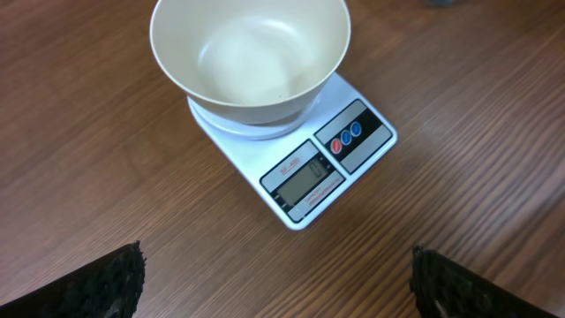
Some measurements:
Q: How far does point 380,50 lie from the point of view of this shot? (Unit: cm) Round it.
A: approx. 36cm
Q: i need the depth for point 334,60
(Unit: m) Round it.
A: approx. 0.24m
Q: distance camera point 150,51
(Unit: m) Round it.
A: approx. 0.35m
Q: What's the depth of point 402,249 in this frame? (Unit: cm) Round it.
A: approx. 28cm
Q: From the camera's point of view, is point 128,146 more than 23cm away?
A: yes
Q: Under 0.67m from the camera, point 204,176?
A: yes
